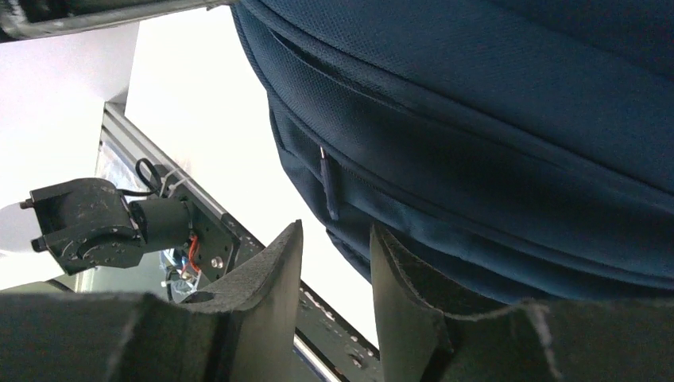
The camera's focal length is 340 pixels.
Q: State the lateral offset of the bag at (471, 115) with respect to the gripper tips.
A. 4.1cm to the right B. 4.1cm to the left
A: A.
